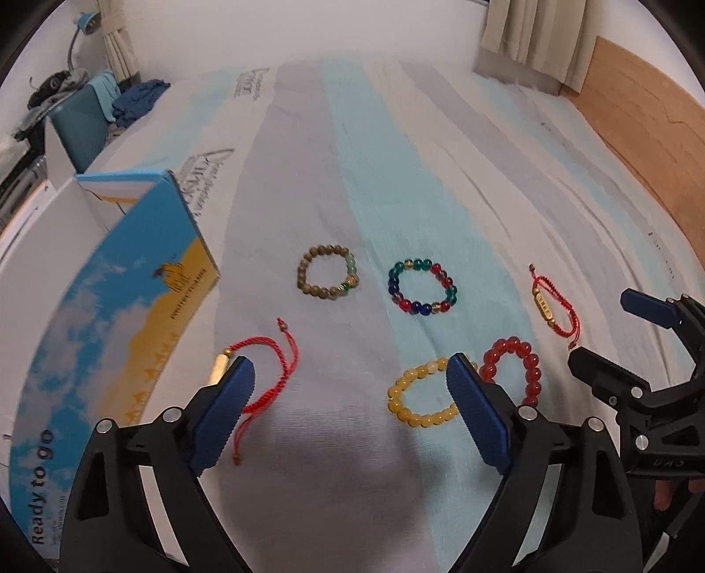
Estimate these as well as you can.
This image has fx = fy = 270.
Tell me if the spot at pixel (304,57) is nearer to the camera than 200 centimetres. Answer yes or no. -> Yes.
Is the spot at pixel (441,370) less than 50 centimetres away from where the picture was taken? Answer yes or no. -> Yes.
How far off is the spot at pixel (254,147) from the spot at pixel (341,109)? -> ~24.4 centimetres.
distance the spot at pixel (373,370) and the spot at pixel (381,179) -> ~26.2 centimetres.
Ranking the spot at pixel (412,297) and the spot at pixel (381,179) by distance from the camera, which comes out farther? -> The spot at pixel (381,179).
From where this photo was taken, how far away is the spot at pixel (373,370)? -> ~20.0 centimetres.
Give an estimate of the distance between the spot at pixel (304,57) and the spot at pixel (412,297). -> ~105.7 centimetres.
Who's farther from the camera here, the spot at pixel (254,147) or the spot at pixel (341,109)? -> The spot at pixel (341,109).
